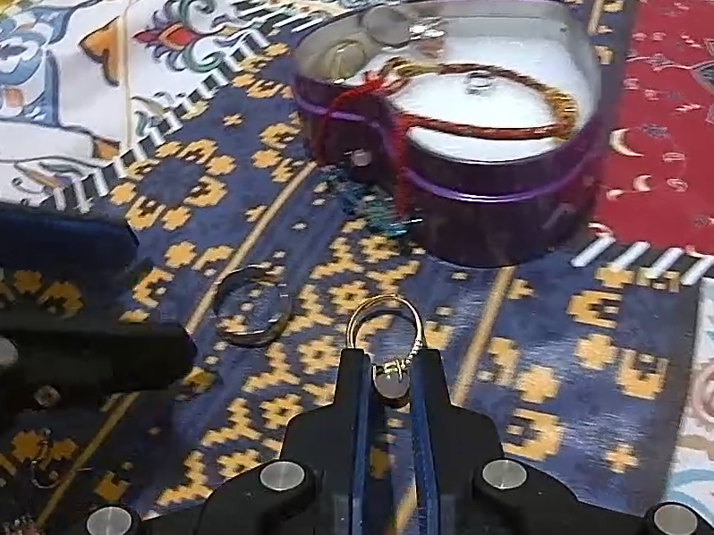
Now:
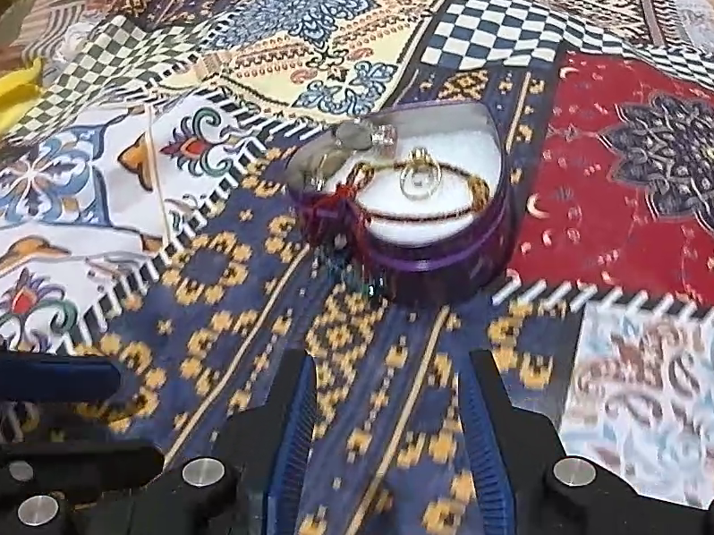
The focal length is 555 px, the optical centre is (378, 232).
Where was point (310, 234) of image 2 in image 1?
[318, 148]
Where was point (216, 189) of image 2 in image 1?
[199, 87]
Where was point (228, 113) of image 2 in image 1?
[226, 0]
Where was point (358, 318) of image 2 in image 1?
[379, 271]
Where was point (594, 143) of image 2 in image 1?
[687, 77]
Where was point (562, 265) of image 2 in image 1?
[665, 222]
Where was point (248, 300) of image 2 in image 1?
[221, 229]
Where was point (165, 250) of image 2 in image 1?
[122, 158]
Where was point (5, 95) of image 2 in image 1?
out of view
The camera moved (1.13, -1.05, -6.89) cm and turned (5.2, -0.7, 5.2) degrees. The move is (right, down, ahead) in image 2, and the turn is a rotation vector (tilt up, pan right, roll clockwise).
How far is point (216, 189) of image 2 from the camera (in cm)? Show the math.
In image 1: (199, 87)
Lens distortion: too large to triangulate
Depth ~ 28.9 cm
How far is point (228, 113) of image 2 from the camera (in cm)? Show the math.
In image 1: (226, 0)
Lens distortion: too large to triangulate
Depth ~ 32.0 cm
